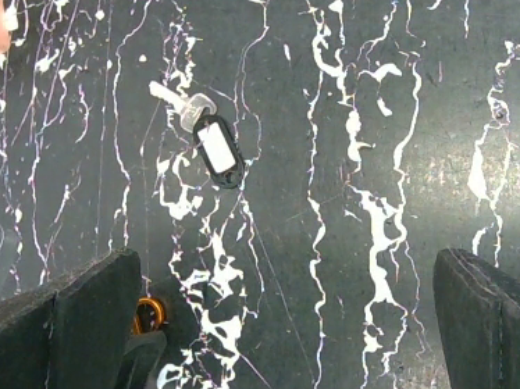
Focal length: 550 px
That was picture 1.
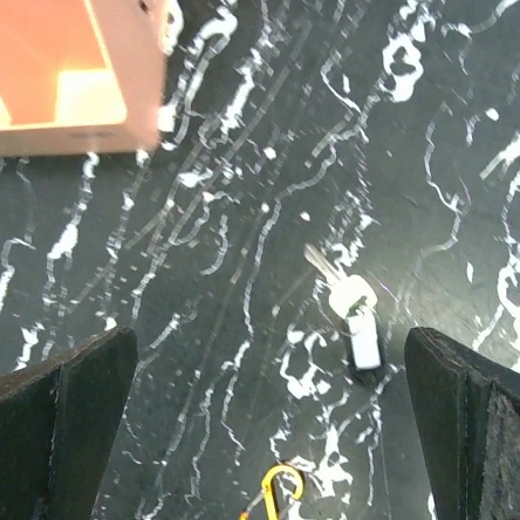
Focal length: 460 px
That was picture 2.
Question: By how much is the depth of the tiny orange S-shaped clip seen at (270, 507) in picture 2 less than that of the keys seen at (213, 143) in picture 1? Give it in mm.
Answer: 74

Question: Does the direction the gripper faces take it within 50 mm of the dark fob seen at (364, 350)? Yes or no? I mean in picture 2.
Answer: no

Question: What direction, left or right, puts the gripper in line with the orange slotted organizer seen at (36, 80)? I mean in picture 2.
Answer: left

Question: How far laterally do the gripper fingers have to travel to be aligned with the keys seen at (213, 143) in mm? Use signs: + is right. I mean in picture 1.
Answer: -52

